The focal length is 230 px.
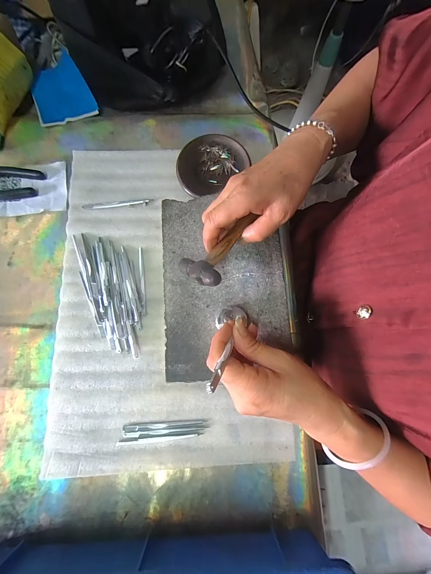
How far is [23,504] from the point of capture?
290 millimetres

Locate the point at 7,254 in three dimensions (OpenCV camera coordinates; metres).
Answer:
(-0.312, -0.049, 0.348)

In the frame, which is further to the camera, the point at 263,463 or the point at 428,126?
the point at 263,463

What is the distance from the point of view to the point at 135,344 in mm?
317

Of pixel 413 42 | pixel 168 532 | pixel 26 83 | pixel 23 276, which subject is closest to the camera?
pixel 413 42

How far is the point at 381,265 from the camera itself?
201mm

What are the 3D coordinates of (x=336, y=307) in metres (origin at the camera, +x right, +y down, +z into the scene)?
(0.128, 0.022, 0.246)

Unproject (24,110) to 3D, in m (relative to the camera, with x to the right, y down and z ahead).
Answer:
(-0.334, -0.310, 0.408)

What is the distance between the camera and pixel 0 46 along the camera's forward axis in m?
0.355

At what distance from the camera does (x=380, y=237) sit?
199 mm

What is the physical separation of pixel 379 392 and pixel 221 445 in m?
0.205

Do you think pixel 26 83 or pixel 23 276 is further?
pixel 26 83

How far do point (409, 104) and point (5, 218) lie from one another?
53.1 cm

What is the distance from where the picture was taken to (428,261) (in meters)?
0.175

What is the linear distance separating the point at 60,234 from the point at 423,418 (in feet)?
1.547

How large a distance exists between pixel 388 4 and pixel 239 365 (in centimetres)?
152.3

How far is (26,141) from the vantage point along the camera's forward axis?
39.1 cm

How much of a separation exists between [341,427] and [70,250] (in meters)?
0.399

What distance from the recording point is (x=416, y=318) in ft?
0.581

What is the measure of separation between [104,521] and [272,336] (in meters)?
0.309

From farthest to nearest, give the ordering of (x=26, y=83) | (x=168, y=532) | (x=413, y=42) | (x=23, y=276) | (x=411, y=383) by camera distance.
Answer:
(x=26, y=83) → (x=23, y=276) → (x=168, y=532) → (x=413, y=42) → (x=411, y=383)

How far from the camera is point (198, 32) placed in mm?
361
